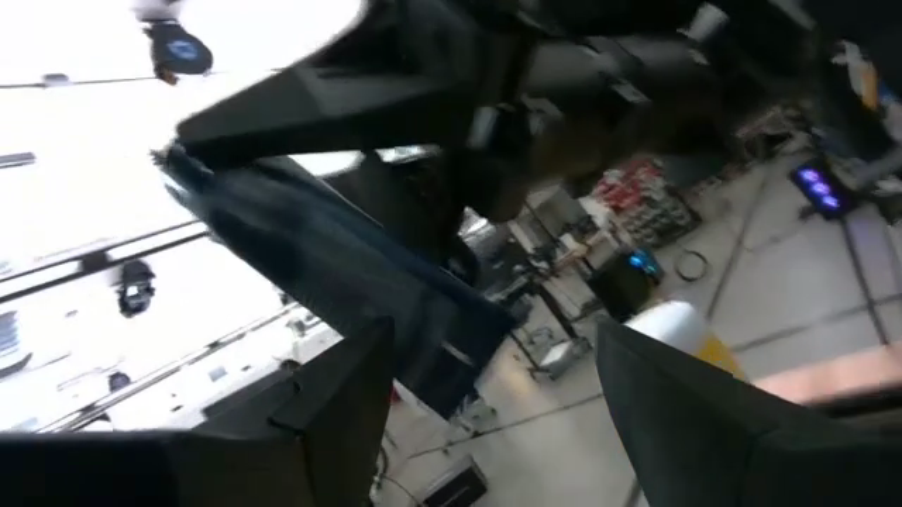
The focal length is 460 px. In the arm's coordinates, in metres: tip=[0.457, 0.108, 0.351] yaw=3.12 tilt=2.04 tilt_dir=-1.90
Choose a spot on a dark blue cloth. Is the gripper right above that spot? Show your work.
Dark blue cloth: pixel (337, 269)
Going straight down, the gripper lands at: (497, 337)
Offset right in the image ≈ -0.026 m
Offset up in the image ≈ 0.004 m
Image right, in the arm's axes = (cos(yaw), sin(yaw)) = (cos(3.12), sin(3.12)) = (-1.000, 0.022)
Image up, in the arm's axes = (-sin(yaw), cos(yaw)) = (-0.022, -1.000)
Move = offset right · image right + offset up · image up = -0.026 · (-1.000, 0.022) + 0.004 · (-0.022, -1.000) = (0.026, -0.005) m
Target = tip + move = (0.457, 0.108) + (0.026, -0.005) = (0.483, 0.103) m
Length of the move = √(0.026² + (-0.005)²) = 0.026 m
Lined up (within 0.02 m)? 0.026 ≥ 0.02, so no
